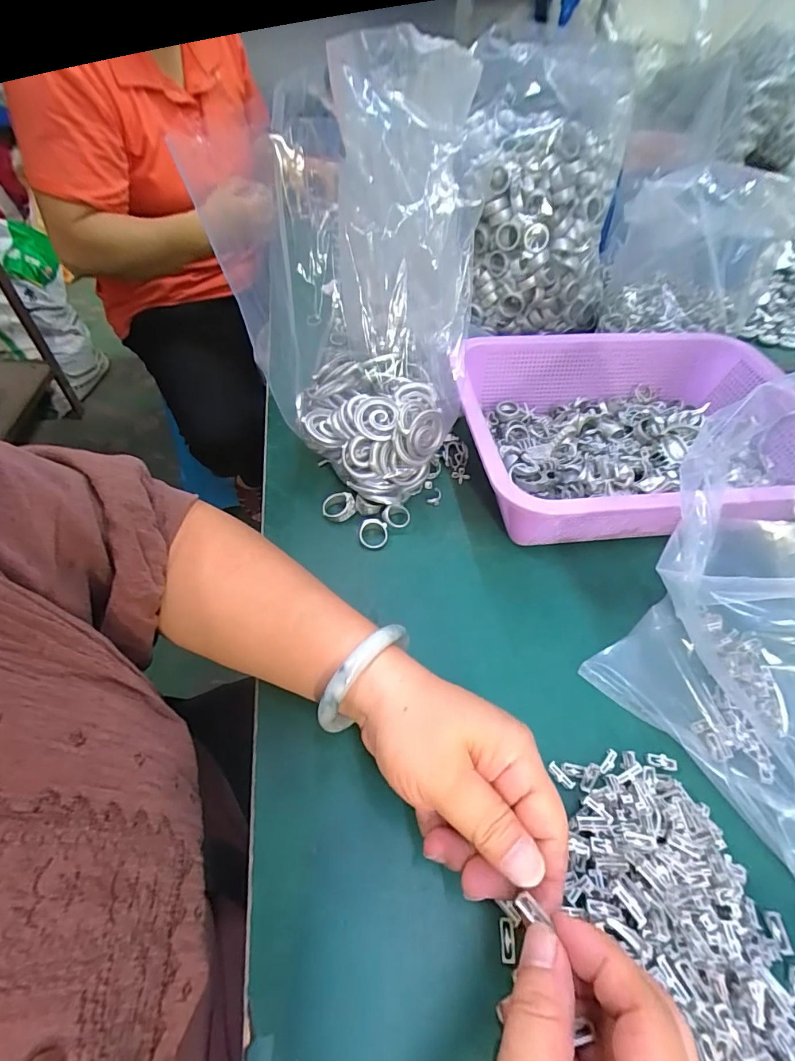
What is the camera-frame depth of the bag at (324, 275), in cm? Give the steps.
Opposite edges: (351, 33), (348, 515)
Actual size parallel to the image plane ≈ 37.6 cm
Size in the image = sqrt((351 - 348)^2 + (515 - 33)^2) = 482 px
Focal length ≈ 460 px
Distance from the camera = focal length * actual size / size in the image = 460 * 37.6 / 482 = 35.9 cm
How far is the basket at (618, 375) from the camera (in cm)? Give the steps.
Opposite edges: (458, 379), (782, 371)
Actual size parallel to the image plane ≈ 28.8 cm
Size in the image = sqrt((782 - 458)^2 + (379 - 371)^2) = 324 px
Distance from the camera = focal length * actual size / size in the image = 460 * 28.8 / 324 = 40.9 cm
